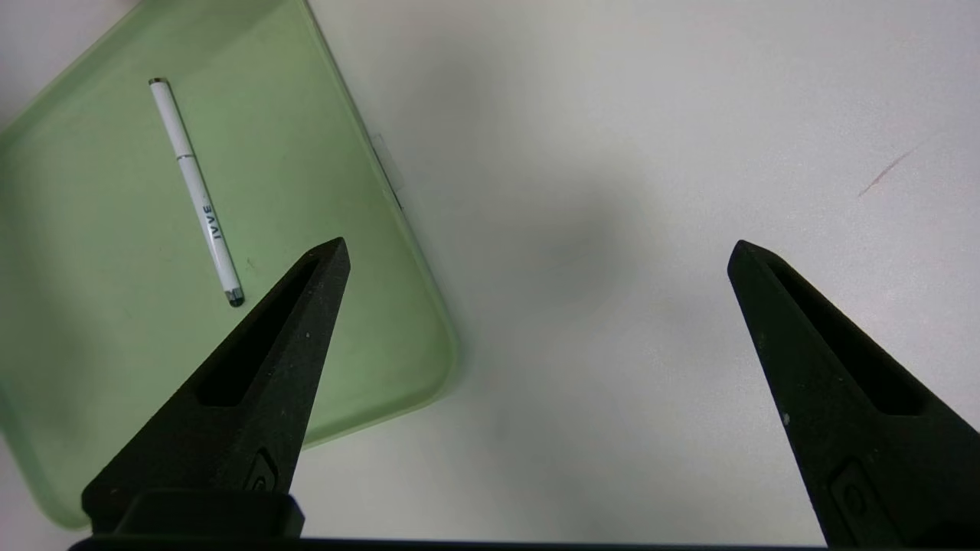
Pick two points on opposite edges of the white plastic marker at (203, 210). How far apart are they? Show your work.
True span ≈ 13.9 cm
Endpoints: (156, 78), (238, 304)
Apparent span = √((238 - 156)² + (304 - 78)²) = 240 px
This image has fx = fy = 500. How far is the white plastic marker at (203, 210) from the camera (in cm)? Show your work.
Depth = focal length · true span / apparent span = 500 · 13.9 / 240 = 29.0 cm
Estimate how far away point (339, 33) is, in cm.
25.8
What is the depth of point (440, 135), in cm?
25.0
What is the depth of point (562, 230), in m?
0.240
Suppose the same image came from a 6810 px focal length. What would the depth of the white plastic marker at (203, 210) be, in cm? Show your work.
Depth = focal length · true span / apparent span = 6810 · 13.9 / 240 = 394.4 cm
